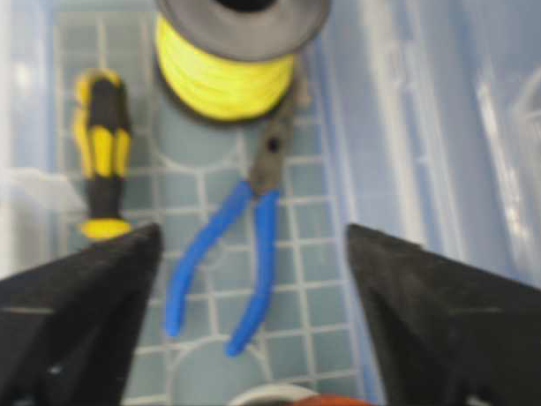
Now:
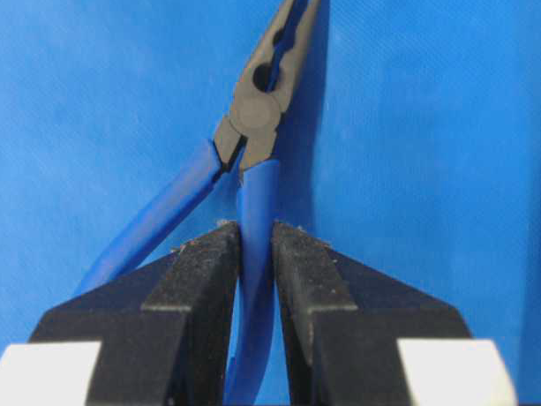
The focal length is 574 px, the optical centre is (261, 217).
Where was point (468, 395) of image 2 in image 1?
on the gripper
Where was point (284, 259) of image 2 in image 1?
on the gripper
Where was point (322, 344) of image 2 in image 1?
on the gripper
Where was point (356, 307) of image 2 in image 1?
on the gripper
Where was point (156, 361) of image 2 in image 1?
on the gripper
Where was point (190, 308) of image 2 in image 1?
on the gripper
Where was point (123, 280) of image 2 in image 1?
on the gripper
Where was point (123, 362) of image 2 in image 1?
on the gripper
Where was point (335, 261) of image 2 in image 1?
on the gripper
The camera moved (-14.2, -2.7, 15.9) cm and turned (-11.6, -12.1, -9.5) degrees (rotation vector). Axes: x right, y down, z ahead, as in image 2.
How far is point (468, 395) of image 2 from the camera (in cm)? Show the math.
Match in image 1: it moves with the camera, so can't triangulate
Depth ~ 6.7 cm
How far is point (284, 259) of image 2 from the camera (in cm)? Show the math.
Match in image 1: it moves with the camera, so can't triangulate
Depth ~ 12.4 cm
